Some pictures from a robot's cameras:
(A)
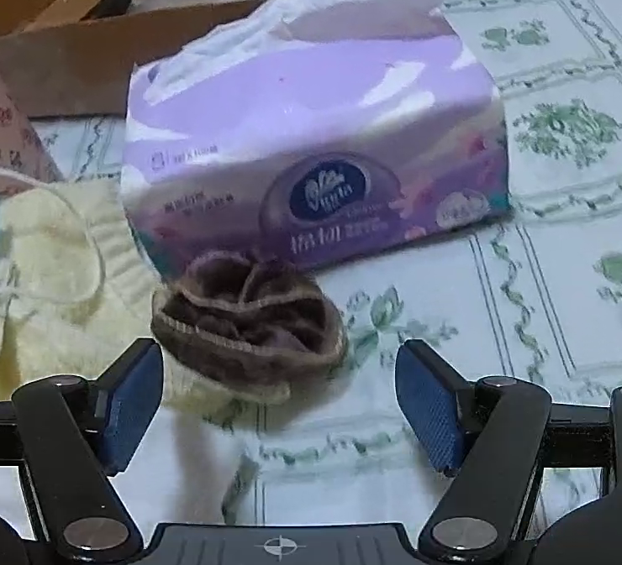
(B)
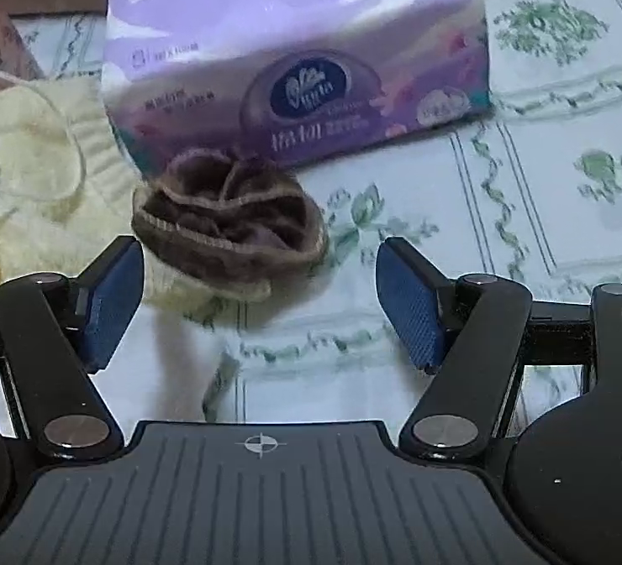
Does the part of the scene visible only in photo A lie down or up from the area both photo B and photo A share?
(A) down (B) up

B

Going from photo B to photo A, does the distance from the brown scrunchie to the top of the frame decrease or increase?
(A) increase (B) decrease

A

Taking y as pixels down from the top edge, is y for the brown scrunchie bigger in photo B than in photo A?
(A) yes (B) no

B

